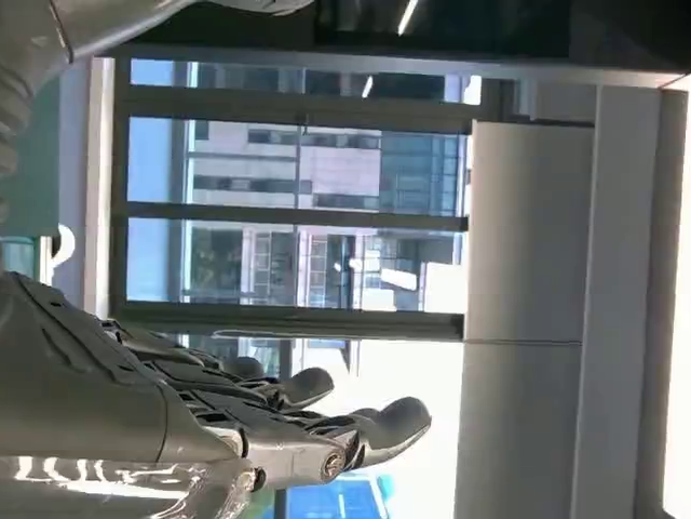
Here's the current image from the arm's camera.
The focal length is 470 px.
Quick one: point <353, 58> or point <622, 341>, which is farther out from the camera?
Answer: Point <622, 341>.
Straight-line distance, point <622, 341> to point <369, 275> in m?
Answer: 1.52m.
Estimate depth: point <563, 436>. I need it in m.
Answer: 2.84m.
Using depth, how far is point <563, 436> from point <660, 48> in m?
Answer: 2.89m.
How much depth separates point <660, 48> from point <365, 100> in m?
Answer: 2.48m.
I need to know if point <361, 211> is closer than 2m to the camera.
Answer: No.
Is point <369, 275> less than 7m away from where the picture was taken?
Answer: Yes.
